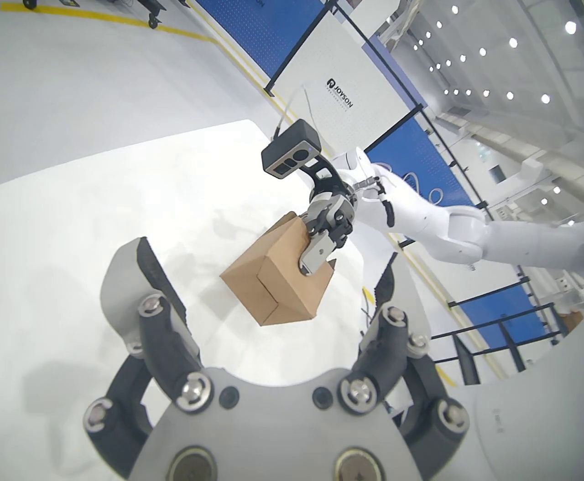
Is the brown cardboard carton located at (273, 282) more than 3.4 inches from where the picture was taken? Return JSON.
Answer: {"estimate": true}
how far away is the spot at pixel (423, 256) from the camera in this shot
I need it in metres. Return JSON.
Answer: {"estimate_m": 3.138}
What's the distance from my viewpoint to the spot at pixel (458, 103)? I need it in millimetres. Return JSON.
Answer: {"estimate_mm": 4557}
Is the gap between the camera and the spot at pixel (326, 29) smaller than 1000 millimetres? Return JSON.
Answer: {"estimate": false}
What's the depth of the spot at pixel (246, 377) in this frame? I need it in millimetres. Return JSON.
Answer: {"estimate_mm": 286}
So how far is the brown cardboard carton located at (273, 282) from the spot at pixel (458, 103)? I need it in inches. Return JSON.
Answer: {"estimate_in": 265.0}
